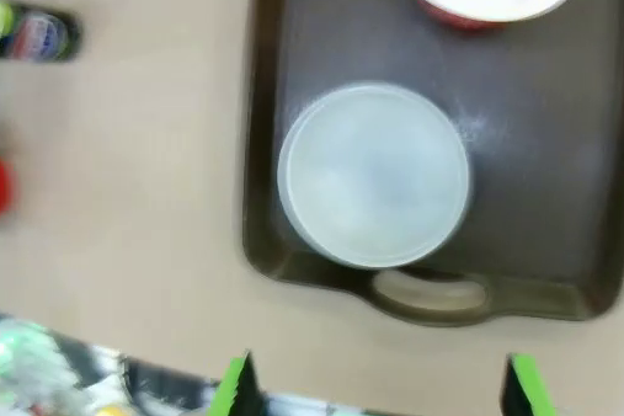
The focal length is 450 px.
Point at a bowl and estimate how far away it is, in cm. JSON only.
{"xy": [374, 175], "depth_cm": 31.7}
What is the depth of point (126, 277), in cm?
37.4
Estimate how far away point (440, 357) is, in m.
0.360
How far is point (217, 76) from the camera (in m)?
0.314
